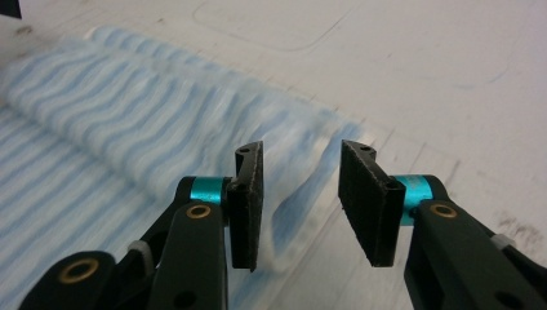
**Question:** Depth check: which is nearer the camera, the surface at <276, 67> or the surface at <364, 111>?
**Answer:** surface at <364, 111>

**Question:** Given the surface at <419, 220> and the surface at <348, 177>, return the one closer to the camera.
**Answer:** surface at <419, 220>

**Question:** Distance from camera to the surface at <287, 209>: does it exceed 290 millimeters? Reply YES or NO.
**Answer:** NO

